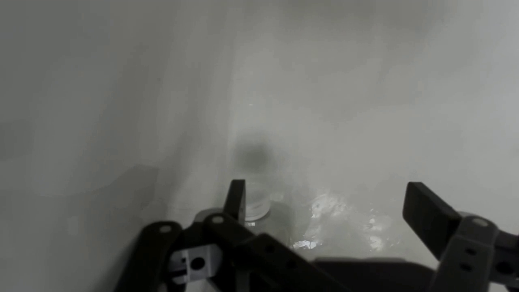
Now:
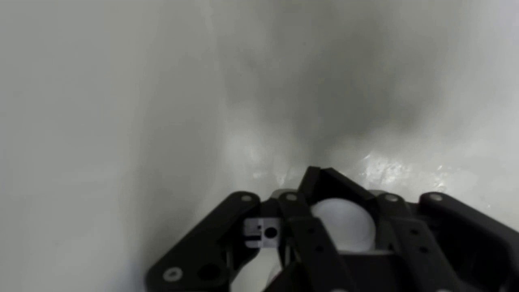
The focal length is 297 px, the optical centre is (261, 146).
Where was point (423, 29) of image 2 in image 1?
[373, 118]
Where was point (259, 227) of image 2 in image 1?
on the gripper
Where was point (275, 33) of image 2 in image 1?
[277, 98]
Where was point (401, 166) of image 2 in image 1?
[345, 205]
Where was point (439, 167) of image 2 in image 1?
[370, 210]
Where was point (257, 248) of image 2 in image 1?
on the gripper
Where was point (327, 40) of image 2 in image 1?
[311, 111]
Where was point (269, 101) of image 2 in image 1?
[262, 142]
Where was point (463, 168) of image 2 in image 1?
[385, 213]
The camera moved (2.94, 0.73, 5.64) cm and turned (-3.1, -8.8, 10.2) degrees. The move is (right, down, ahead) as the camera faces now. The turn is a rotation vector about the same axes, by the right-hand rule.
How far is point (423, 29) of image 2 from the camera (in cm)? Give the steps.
Match in image 1: (373, 118)
Lens distortion: small
Without the rotation = (373, 118) rotated by (3.1, 8.8, -10.2) degrees = (421, 74)
Shift in y = 74 - 29 = 45 px
Pixels from centre = 74 - 146 = -72 px
Depth = (focal length * move down - pixels from centre * move ahead) / shift = (297 * 0.73 - (-72) * 5.64) / 45 = (216.81 - (-406.08)) / 45 = 622.89 / 45 = 13.8 cm
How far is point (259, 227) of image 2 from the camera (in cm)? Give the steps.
Match in image 1: it moves with the camera, so can't triangulate
Depth by eye: about 11.4 cm
